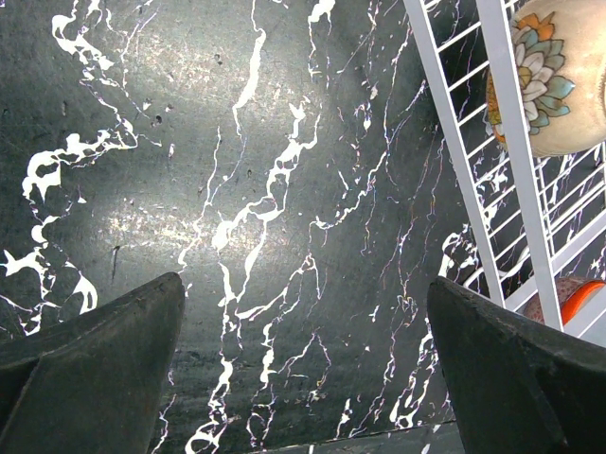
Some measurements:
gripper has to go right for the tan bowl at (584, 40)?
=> yes
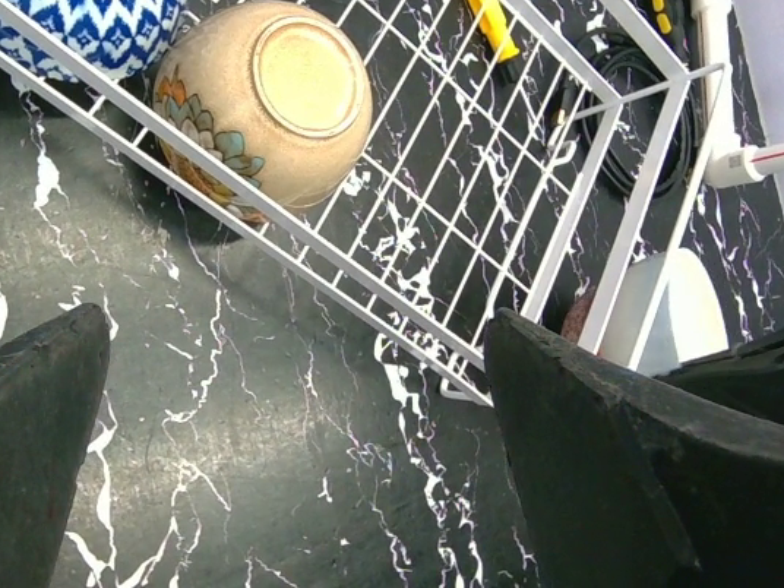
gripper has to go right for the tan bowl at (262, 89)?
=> no
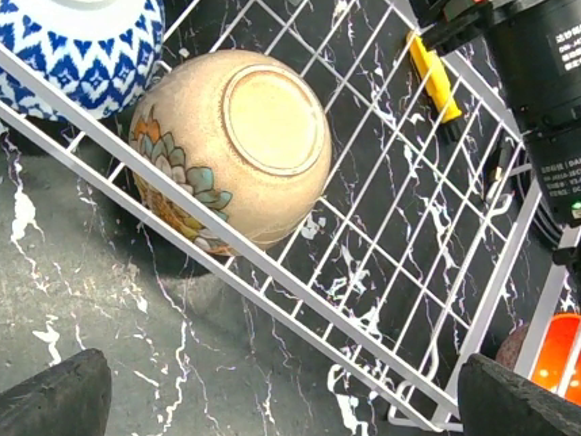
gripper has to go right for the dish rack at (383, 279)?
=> yes
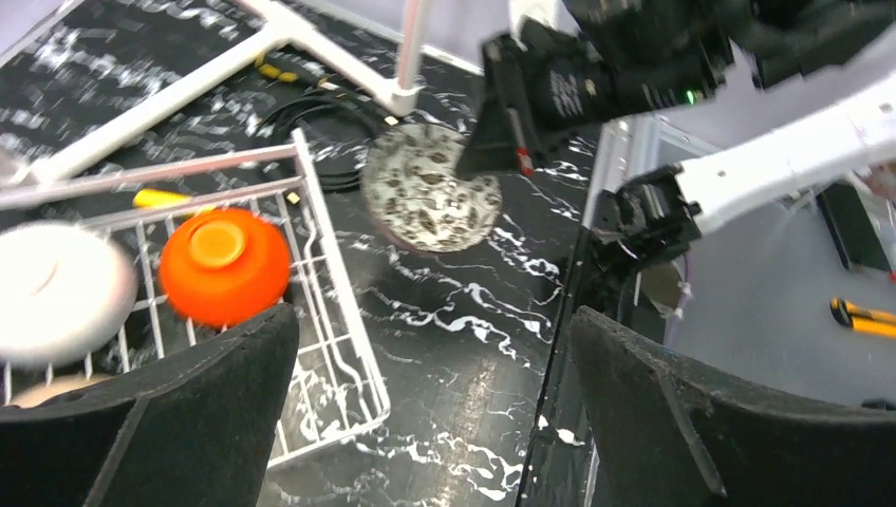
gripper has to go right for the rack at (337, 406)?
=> no
